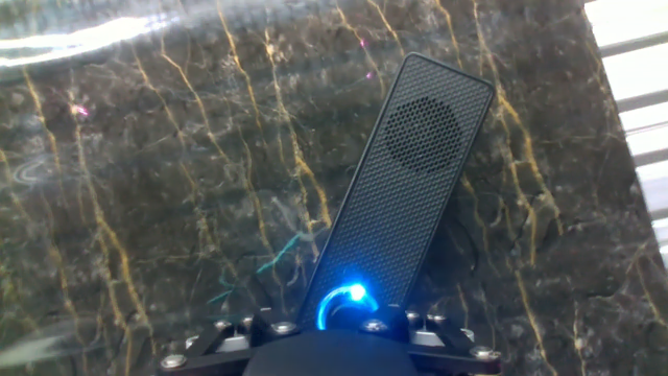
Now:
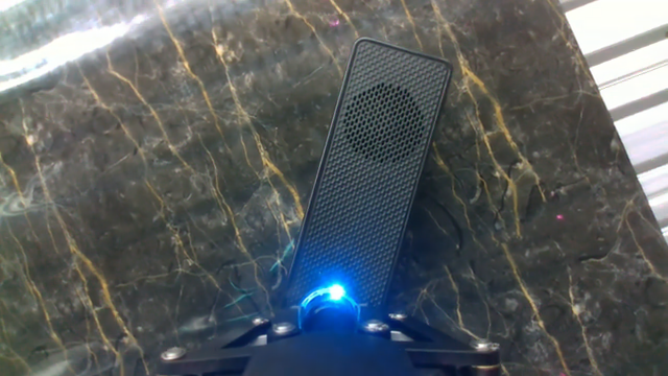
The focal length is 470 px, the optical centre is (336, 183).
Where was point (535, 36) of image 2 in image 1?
[572, 76]
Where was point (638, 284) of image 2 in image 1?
[640, 327]
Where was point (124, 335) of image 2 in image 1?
[136, 312]
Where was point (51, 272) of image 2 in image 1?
[75, 239]
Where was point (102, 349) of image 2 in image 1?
[113, 322]
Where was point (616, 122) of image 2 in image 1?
[638, 168]
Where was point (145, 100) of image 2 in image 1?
[192, 87]
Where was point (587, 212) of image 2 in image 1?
[600, 250]
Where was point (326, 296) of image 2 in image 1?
[347, 295]
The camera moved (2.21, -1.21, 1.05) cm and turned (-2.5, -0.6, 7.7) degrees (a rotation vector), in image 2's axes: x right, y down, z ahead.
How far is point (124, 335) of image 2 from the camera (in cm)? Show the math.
Match in image 1: (136, 312)
Lens distortion: small
With the camera's turn undone = (136, 312) rotated by (2.5, 0.6, -7.7) degrees = (162, 315)
Shift in x = 162 - 124 = 38 px
Pixels from centre = 162 - 336 = -174 px
Depth = (focal length × move right - pixels from centre × move ahead) / shift = (470 × 2.21 - (-174) × 1.05) / 38 = (1038.7 - (-182.7)) / 38 = 1221.4 / 38 = 32.1 cm
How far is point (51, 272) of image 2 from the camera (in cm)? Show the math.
Match in image 1: (75, 239)
Lens distortion: small
With the camera's turn undone = (75, 239) rotated by (2.5, 0.6, -7.7) degrees = (91, 252)
Shift in x = 91 - 51 = 40 px
Pixels from centre = 91 - 336 = -245 px
Depth = (focal length × move right - pixels from centre × move ahead) / shift = (470 × 2.21 - (-245) × 1.05) / 40 = (1038.7 - (-257.25)) / 40 = 1295.95 / 40 = 32.4 cm
